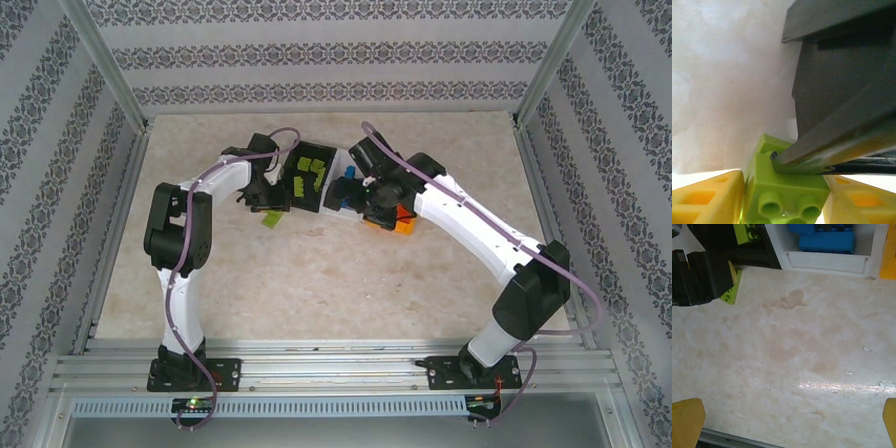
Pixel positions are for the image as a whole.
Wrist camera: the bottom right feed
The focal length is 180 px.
3D distance between point column 773, row 366 and point column 708, row 238 ... 0.222 meters
point column 860, row 366 distance from viewpoint ... 0.256 meters
which nearer point column 842, row 243 or point column 885, row 371 ... point column 842, row 243
d_depth(point column 773, row 366, the white container at pixel column 825, row 263) ... 0.116 meters
